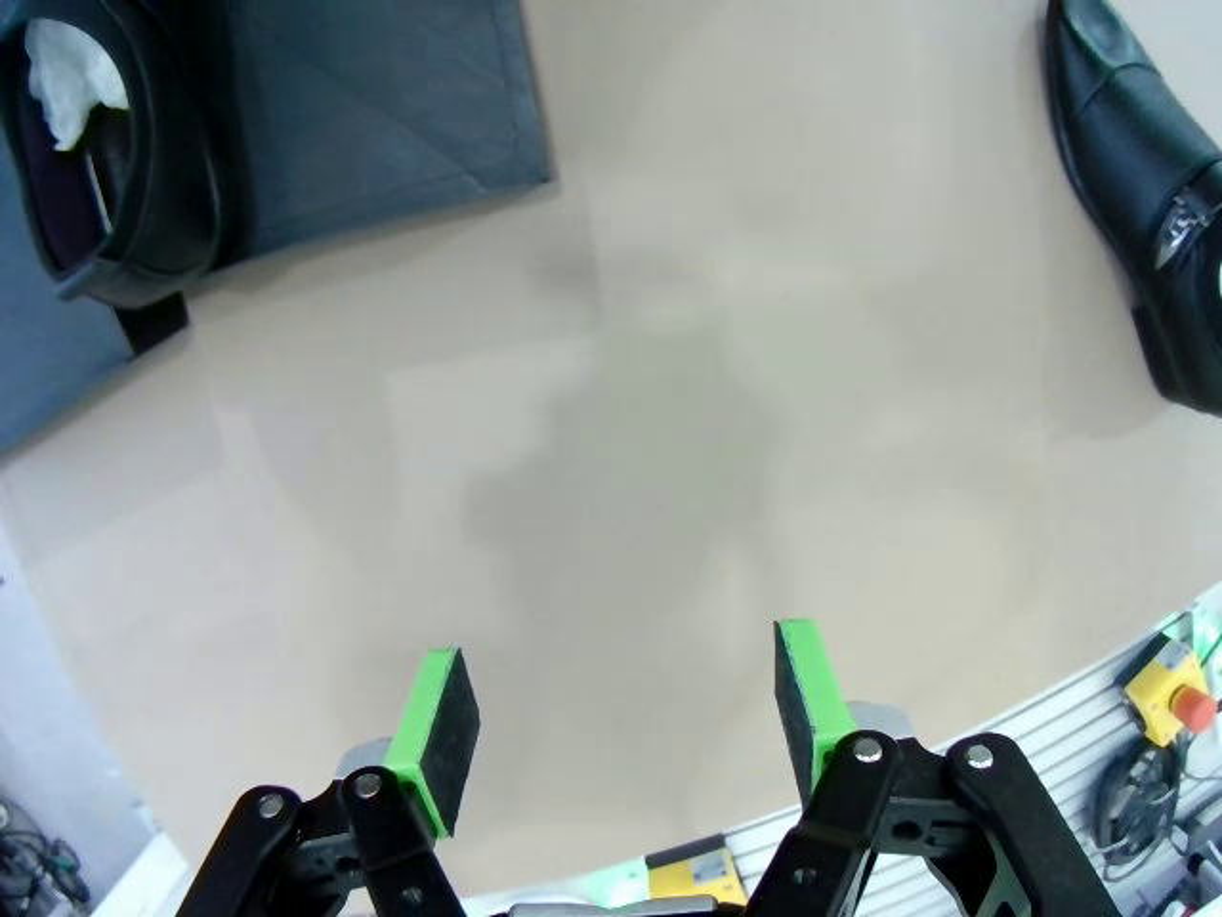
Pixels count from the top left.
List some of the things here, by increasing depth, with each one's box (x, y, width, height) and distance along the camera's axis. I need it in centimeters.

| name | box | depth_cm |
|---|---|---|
| black leather shoe | [1044, 0, 178, 415] | 27.2 |
| black cable | [1092, 737, 94, 146] | 53.4 |

